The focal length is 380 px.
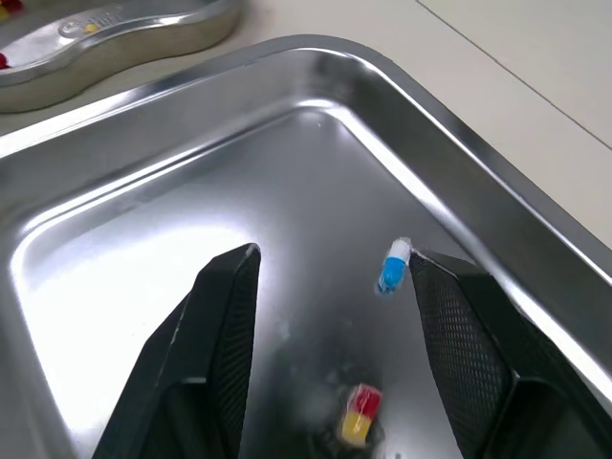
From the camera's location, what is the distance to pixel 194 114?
0.16 m

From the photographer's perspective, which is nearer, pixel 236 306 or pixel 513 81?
pixel 236 306

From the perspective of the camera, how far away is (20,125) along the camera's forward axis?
0.549ft

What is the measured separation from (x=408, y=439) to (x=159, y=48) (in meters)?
0.21

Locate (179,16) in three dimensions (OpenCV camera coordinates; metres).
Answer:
(-0.063, -0.108, 0.184)

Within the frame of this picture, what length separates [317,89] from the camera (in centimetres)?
18.2

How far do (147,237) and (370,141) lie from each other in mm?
110

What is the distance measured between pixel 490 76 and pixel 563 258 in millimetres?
131

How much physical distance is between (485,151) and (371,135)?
0.05m

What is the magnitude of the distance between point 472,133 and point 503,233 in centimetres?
4.4

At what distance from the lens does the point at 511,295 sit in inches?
5.80

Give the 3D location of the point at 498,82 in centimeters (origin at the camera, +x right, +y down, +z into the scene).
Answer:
(11.3, -8.7, 21.4)

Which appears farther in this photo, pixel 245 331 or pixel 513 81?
pixel 513 81

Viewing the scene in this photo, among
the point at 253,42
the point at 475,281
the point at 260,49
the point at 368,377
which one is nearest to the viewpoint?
the point at 475,281

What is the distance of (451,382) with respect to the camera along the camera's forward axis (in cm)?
7.5

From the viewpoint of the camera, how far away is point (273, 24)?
218mm

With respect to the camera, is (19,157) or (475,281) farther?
(19,157)

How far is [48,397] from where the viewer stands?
0.12m

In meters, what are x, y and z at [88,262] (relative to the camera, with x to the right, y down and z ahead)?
(-0.081, 0.011, 0.139)

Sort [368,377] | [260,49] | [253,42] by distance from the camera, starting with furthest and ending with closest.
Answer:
1. [253,42]
2. [260,49]
3. [368,377]

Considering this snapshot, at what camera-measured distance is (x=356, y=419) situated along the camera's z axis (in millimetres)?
117

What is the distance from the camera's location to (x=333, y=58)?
17.6 centimetres

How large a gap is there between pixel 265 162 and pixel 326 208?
1.43 inches
